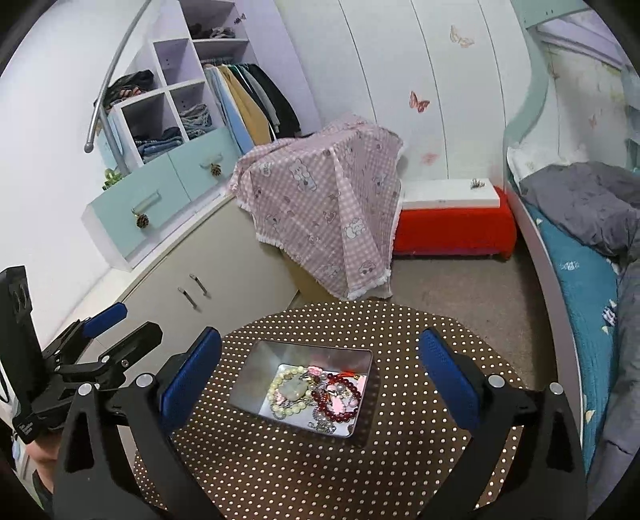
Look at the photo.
Operator: Estimate the camera's range to the beige cabinet at (208, 263). Give it in mm. No need to be exact. Leave out the unit.
Robot: 882
Operator: Need depth of the shiny metal tin at (256, 360) from the camera. Give it in mm. No need to be exact. Leave out the unit.
Robot: 277
Operator: Say how far pixel (484, 405) is from the round brown polka-dot table at (400, 440). Give it in mm. No need to be exact. Leave out the unit.
Robot: 204
Operator: Which one is closer to the lens, the red bench at (452, 228) or the round brown polka-dot table at (400, 440), in this image?
Robot: round brown polka-dot table
Operator: Distance of pixel (369, 206) from camera < 500 mm? Write 1 for yes and 0 for no.
Robot: 0
